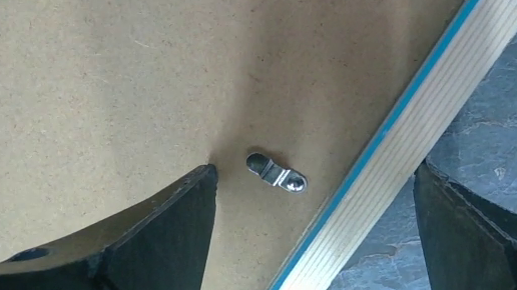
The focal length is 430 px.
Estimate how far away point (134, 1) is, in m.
0.14
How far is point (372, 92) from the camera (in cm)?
15.4
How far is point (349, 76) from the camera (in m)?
0.15
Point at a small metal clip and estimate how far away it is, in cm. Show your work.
Location: (282, 177)
Edges: (246, 159), (304, 189)
Span in pixels = √((304 - 246)² + (189 - 159)²) = 65 px
Physical span ≈ 2.5 cm
Depth = focal length × physical span / span in pixels = 430 × 2.5 / 65 = 16.5 cm
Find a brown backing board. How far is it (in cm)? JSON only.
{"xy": [151, 28], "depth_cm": 14.7}
